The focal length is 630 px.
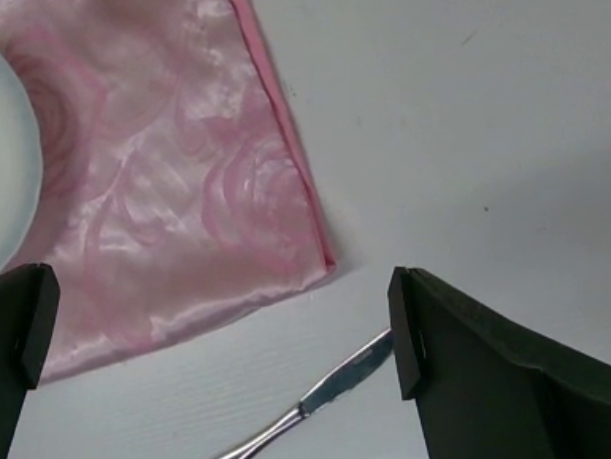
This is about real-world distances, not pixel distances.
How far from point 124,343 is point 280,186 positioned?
158 mm

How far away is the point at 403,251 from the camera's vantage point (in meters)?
0.417

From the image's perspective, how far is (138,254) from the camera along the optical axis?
17.59 inches

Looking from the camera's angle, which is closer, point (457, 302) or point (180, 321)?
point (457, 302)

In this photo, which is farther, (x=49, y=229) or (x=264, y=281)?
(x=49, y=229)

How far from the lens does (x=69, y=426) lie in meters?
0.465

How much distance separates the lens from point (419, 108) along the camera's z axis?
1.357 feet

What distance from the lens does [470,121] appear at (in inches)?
16.06

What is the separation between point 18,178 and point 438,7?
1.068ft

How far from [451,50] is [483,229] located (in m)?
0.118

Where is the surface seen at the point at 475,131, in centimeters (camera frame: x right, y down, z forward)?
(10.8, -6.3, 40.8)

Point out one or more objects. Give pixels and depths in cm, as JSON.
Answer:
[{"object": "mat", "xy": [183, 142], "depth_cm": 44.0}, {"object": "steel knife", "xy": [294, 420], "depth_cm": 43.2}]

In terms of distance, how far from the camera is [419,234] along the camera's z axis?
415 millimetres

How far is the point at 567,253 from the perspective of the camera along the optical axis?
39.9 cm

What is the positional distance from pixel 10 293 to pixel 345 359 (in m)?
0.322

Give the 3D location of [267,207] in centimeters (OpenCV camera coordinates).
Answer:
(-2.7, -1.5, 42.6)

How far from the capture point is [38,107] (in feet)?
1.516

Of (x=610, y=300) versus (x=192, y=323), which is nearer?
(x=610, y=300)
